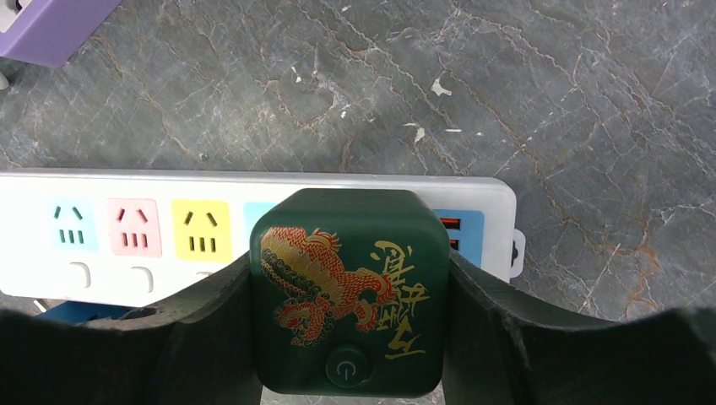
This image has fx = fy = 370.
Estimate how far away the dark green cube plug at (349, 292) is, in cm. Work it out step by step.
Real size: about 5.5 cm
Edge pixels: (251, 291), (446, 294)
Apparent size = sqrt((446 - 251)^2 + (294 - 291)^2) = 195 px
Depth = focal length * real size / apparent size = 370 * 5.5 / 195 = 10.4 cm
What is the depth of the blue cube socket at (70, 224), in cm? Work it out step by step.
Real size: about 3.0 cm
Edge pixels: (67, 198), (74, 250)
Apparent size = sqrt((74 - 67)^2 + (250 - 198)^2) = 52 px
Depth = focal length * real size / apparent size = 370 * 3.0 / 52 = 21.3 cm
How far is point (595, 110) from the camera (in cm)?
17.6
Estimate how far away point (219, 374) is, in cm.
8.4
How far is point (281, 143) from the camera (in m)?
0.21
